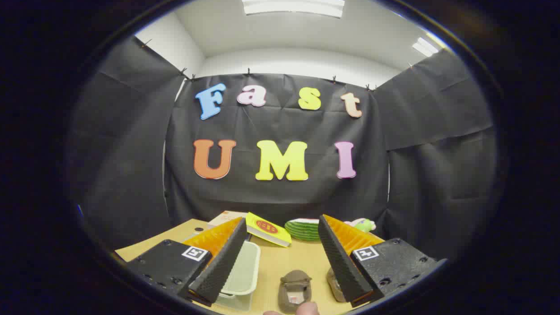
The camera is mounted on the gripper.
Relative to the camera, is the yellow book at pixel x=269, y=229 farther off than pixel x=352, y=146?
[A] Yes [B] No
B
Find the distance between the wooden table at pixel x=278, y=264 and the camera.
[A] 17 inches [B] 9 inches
A
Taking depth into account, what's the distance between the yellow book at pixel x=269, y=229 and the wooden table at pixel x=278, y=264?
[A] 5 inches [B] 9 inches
B
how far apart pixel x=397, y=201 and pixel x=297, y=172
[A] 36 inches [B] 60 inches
A
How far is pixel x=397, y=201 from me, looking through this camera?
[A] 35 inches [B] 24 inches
A
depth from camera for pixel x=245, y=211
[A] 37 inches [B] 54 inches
A
